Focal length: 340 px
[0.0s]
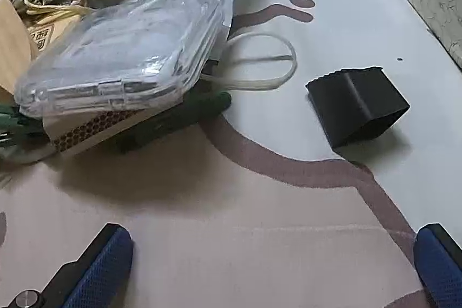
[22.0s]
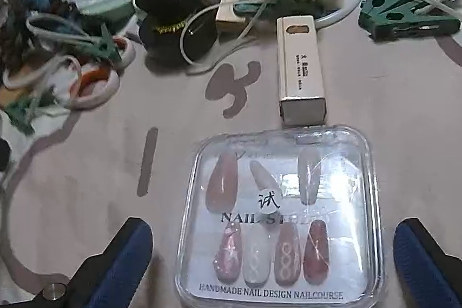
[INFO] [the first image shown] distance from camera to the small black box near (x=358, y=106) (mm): 112
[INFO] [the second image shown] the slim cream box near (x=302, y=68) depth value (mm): 143
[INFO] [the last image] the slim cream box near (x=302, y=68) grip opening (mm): 19
